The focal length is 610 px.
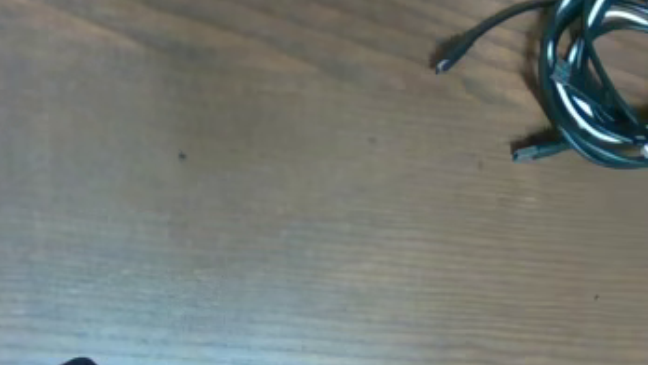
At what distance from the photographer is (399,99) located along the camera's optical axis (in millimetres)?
328

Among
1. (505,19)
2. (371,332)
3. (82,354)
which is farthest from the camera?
(505,19)

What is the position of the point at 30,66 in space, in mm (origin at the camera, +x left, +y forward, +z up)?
(130, 294, 53)

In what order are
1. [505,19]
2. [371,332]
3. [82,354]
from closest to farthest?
[82,354]
[371,332]
[505,19]

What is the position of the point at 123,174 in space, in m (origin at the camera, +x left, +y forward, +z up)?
(0.092, 0.299, 0.004)

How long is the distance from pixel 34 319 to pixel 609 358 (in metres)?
0.31

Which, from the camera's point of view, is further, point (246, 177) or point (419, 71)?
point (419, 71)

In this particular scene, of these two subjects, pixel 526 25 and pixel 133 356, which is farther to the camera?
pixel 526 25

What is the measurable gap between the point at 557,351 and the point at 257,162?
0.20 meters

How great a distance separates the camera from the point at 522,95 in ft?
1.13

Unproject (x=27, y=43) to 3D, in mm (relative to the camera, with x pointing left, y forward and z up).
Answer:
(132, 294, 63)

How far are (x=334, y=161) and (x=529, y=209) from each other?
0.391ft

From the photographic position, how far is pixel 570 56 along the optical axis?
0.34m

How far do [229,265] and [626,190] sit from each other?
0.792 feet

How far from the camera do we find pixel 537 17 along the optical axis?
0.35 meters

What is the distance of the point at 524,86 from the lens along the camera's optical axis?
344mm

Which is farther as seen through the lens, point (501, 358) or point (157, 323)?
point (501, 358)

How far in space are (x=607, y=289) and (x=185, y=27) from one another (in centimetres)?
28.2

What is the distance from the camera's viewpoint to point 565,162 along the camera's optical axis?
13.68 inches

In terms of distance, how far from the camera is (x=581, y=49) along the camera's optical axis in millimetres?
337

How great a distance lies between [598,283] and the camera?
348 millimetres

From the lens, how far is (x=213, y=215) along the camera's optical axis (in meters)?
0.31

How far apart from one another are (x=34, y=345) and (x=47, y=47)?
13.4 cm
